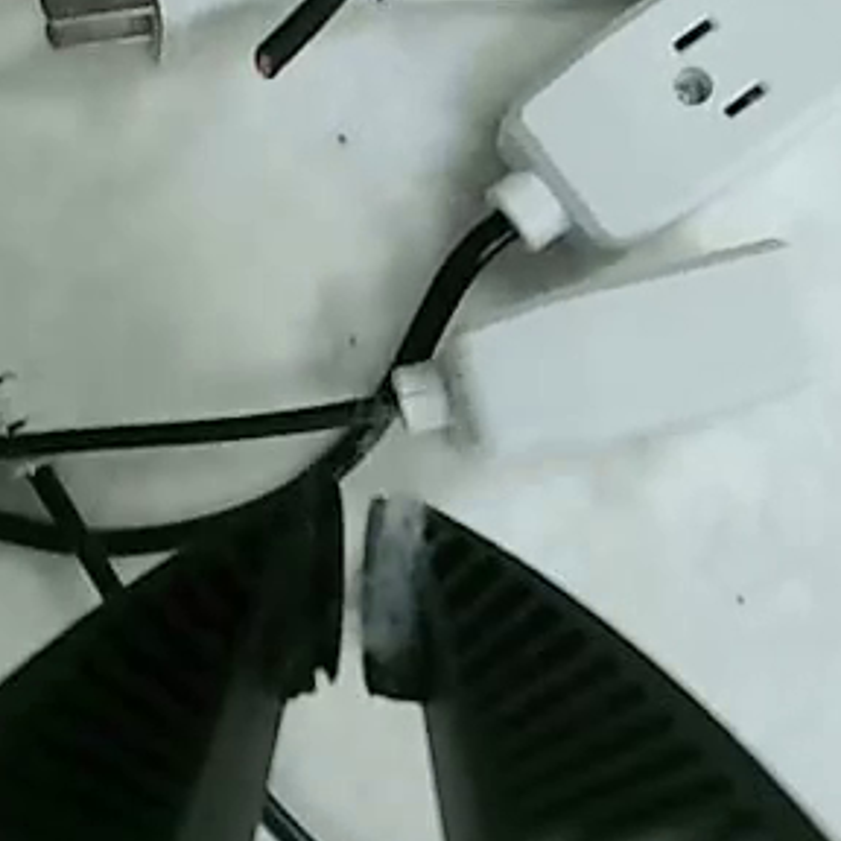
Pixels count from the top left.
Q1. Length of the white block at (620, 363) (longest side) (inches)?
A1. 2.4 inches.

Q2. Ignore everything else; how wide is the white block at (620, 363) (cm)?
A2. 2.3 centimeters.

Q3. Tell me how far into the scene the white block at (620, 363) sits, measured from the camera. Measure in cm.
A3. 18.8 centimeters.

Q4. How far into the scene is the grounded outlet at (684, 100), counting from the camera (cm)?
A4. 19.6 centimeters.

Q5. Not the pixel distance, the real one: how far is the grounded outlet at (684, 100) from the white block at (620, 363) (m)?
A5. 0.041 meters.

